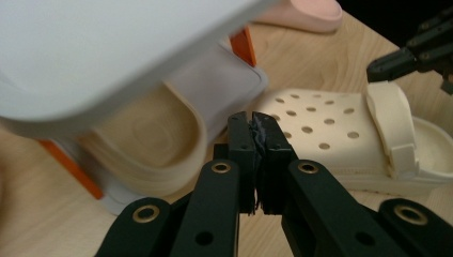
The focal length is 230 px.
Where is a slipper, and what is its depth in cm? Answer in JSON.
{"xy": [384, 150], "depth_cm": 20.4}
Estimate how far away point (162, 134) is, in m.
0.210
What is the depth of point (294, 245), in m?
0.072
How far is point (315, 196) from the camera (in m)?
0.060
